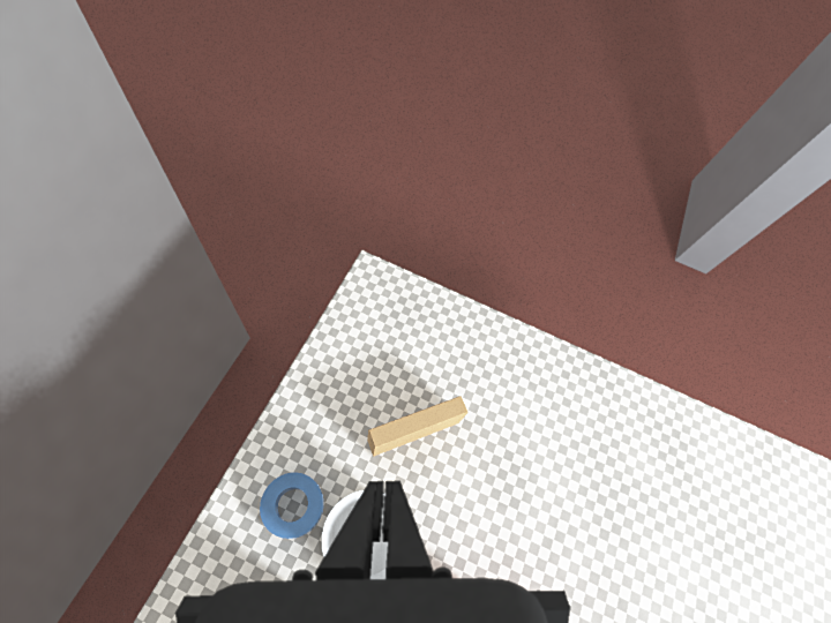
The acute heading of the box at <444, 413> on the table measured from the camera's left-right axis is 22°.
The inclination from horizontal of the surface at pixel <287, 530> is 0°.
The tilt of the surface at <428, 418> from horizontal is 0°.
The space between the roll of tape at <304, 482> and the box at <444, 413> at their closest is 0.06 metres.
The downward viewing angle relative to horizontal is 63°.
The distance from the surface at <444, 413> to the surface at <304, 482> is 0.16 metres.
